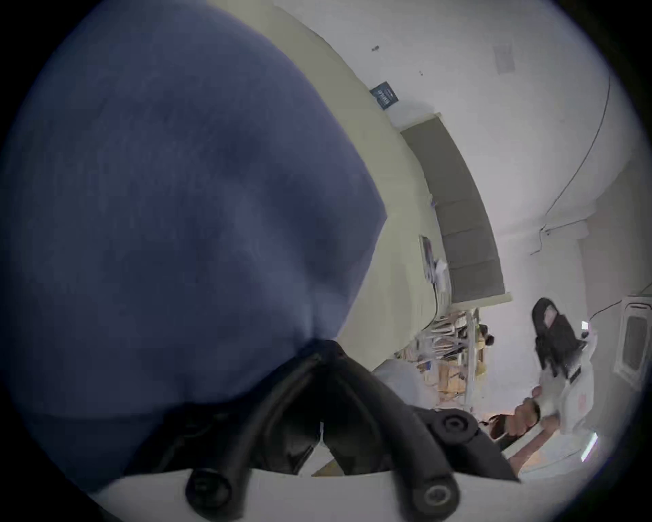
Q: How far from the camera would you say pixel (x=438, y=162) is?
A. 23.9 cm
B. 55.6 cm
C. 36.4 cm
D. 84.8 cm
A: D
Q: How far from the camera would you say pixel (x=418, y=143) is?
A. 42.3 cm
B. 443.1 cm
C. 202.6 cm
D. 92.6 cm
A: D
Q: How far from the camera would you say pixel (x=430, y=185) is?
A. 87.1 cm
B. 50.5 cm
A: A
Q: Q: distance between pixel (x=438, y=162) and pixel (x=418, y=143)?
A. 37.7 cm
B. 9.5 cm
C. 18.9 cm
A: C
